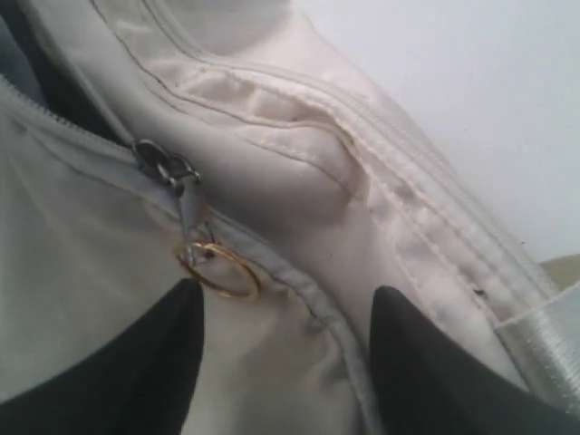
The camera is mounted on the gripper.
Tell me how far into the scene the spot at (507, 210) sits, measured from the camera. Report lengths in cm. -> 25.3 cm
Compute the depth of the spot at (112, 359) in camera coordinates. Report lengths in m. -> 0.078 m
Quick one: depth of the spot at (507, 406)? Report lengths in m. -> 0.068 m
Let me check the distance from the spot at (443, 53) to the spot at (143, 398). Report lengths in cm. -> 28.3 cm
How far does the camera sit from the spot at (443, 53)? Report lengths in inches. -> 11.5 in
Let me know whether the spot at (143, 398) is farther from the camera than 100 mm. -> nope
